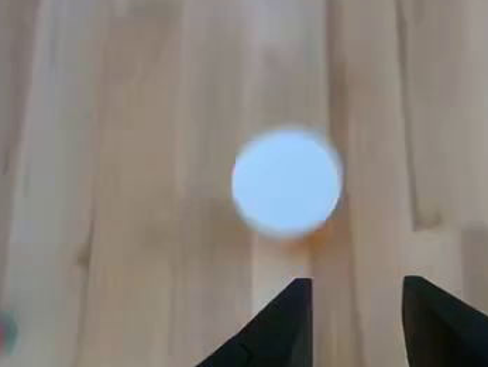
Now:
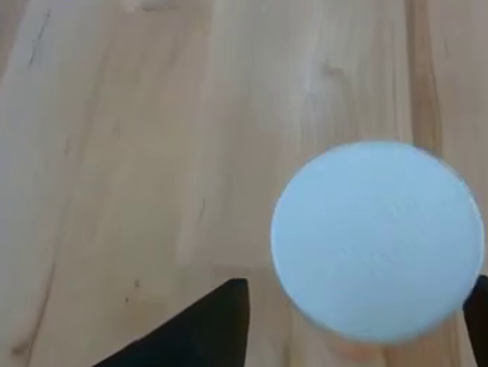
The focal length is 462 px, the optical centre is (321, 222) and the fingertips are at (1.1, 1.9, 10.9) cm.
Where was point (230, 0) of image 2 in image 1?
[196, 3]
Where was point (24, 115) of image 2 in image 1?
[54, 103]
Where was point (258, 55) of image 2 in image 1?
[219, 48]
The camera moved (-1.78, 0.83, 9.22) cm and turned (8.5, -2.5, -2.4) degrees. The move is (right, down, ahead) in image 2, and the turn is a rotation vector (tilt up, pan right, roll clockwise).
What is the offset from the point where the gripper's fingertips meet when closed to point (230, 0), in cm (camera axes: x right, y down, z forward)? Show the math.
Match in image 1: (196, 3)
Lens distortion: small
Corrected for the turn = (196, 3) rotated by (-8.5, 2.5, 2.4) degrees = (231, 79)
Disparity in y = 79 − 0 = 79 px
Pixels from centre = 79 − 222 = -143 px
Depth = (focal length × move down − pixels from centre × move ahead) ÷ disparity = (462 × 0.83 − (-143) × 9.22) ÷ 79 = (383.46 − (-1318.46)) ÷ 79 = 1701.92 ÷ 79 = 21.5 cm
Right of the camera = (x − centre x) × depth ÷ focal length = (230 − 321) × 21.5 ÷ 462 = -4.2 cm
Down from the camera = (y − centre y) × depth ÷ focal length = (0 − 222) × 21.5 ÷ 462 = -10.3 cm
Offset = (right, down, depth) − fingertips = (-4.2, -10.3, 21.5) − (1.1, 1.9, 10.9) = (-5.3, -12.2, 10.6) cm
Would closing now pinch that exact spot? no
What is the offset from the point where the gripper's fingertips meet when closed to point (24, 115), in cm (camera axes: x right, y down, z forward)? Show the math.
Match in image 1: (54, 103)
Lens distortion: small
Corrected for the turn = (54, 103) rotated by (-8.5, 2.5, 2.4) degrees = (91, 166)
Disparity in x = 91 − 24 = 67 px
Pixels from centre = 91 − 321 = -230 px
Depth = (focal length × move right − pixels from centre × move ahead) ÷ disparity = (462 × (-1.78) − (-230) × 9.22) ÷ 67 = (-822.36 − (-2120.6)) ÷ 67 = 1298.24 ÷ 67 = 19.4 cm
Right of the camera ≈ -12.6 cm
Down from the camera ≈ -4.6 cm
Offset = (right, down, depth) − fingertips = (-12.6, -4.6, 19.4) − (1.1, 1.9, 10.9) = (-13.7, -6.5, 8.5) cm
Would closing now pinch that exact spot? no
